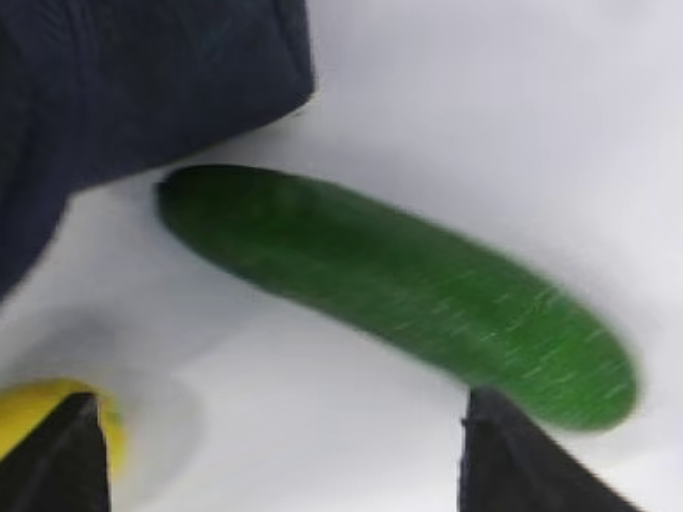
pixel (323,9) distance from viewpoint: 32.9 cm
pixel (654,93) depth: 32.2 cm
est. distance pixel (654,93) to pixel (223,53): 16.5 cm
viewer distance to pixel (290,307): 29.8 cm
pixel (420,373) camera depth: 29.5 cm
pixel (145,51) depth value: 22.6 cm
